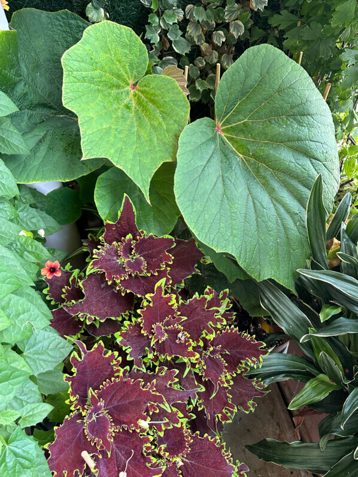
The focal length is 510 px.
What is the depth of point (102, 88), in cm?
74.9
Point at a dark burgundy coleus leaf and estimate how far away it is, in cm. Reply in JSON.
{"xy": [90, 372], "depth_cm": 69.7}
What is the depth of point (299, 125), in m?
0.81
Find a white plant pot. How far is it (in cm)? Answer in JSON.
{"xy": [66, 231], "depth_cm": 98.6}
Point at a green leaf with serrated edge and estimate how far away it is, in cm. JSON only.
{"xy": [258, 165], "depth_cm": 81.3}
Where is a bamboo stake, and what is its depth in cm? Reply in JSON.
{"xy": [217, 76], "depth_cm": 88.8}
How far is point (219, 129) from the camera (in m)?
0.83
